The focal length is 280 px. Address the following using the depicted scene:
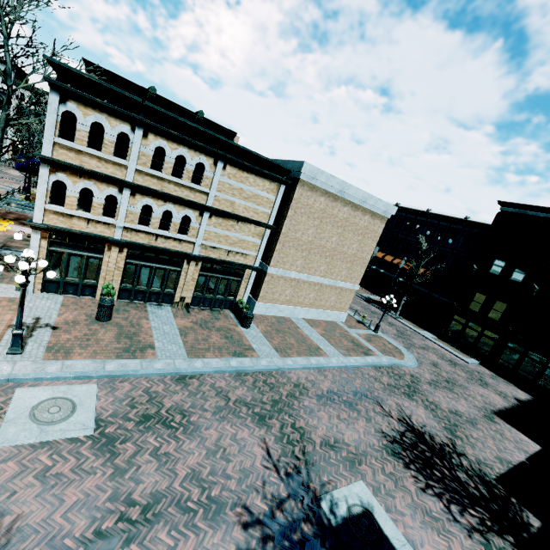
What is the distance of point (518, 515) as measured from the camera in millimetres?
10188

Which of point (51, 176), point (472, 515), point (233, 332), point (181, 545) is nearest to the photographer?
point (181, 545)

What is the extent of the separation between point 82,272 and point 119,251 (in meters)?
2.03

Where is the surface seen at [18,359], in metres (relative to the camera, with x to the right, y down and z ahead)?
(-8.45, 2.79, 9.06)

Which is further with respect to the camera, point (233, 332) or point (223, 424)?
point (233, 332)

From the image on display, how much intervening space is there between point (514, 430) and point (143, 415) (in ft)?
66.5

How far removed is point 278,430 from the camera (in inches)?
400

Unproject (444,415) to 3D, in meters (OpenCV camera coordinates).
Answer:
(9.36, 7.75, 15.17)

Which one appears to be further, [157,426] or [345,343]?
[345,343]

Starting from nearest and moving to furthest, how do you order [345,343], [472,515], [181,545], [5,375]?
[181,545], [5,375], [472,515], [345,343]

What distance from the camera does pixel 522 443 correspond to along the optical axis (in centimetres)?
1519

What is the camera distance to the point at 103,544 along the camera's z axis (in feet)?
18.6

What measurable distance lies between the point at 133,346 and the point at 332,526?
9.42 metres

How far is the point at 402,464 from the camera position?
34.9 feet

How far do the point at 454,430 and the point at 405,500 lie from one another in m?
6.90

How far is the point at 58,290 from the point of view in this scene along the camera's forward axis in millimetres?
13367

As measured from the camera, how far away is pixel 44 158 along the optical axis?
36.4 feet

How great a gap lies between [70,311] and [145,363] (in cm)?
480

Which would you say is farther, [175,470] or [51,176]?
[51,176]

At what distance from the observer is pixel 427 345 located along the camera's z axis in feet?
87.4

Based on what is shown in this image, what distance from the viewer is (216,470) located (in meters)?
7.93

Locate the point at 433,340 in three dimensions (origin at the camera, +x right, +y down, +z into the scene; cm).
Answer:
(1626, 674, 2820)

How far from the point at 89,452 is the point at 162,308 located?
352 inches
